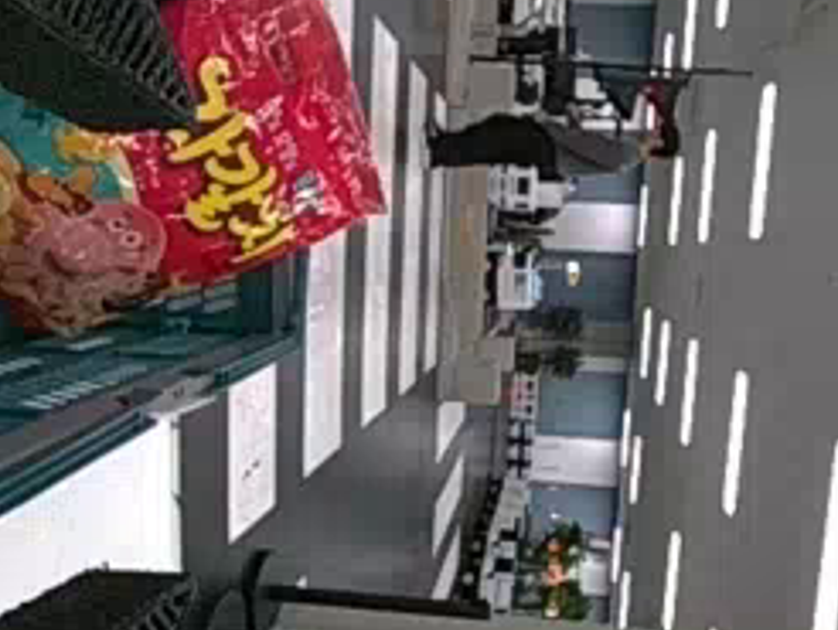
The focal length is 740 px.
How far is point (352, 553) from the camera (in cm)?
420.0
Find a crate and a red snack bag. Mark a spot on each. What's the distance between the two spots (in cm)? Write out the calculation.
Crate: pixel (28, 400), depth ≈ 31.4 cm
Red snack bag: pixel (260, 178), depth ≈ 40.5 cm
Gap in the image plane ≈ 13.7 cm
Depth gap = 40.5 − 31.4 = 9.1 cm
Total distance = √(gap in the image plane² + depth gap²) = √(13.7² + 9.1²) = 16.4 cm
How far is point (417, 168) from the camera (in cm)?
525.7
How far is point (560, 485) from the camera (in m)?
14.207
